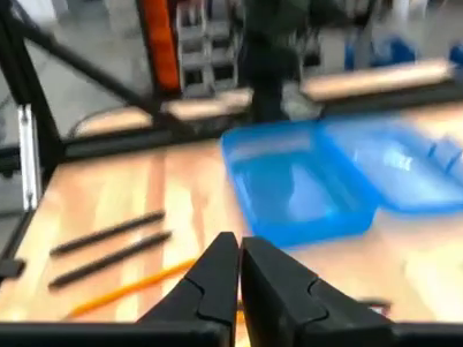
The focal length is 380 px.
Question: to point at the orange pencil near (90, 306) how must the gripper move in left right and up down
Give it in centimeters. Round it. Spell it out.
Answer: left by twelve centimetres, down by nineteen centimetres

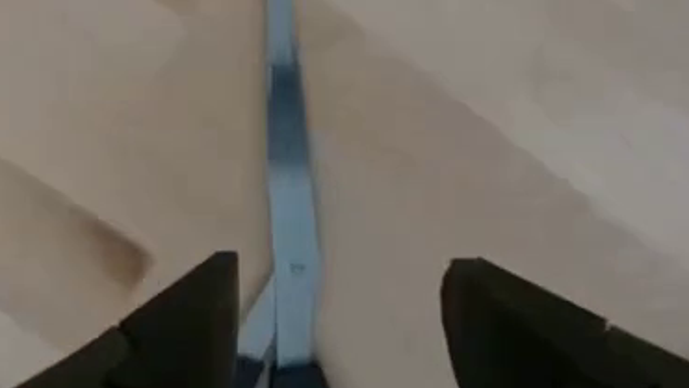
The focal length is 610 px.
Question: to point at the scissors near (279, 323) how must the gripper move in left right and up down
Give it in centimeters. Round it. Spell it out.
Answer: left by one centimetre, down by six centimetres

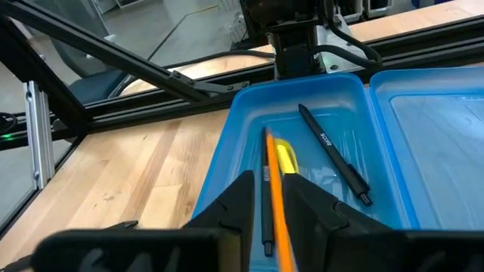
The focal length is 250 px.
Question: to point at the black pen near (358, 186) how must the gripper move in left right and up down
Give it in centimeters. Round it. Spell it out.
Answer: right by eight centimetres, down by five centimetres

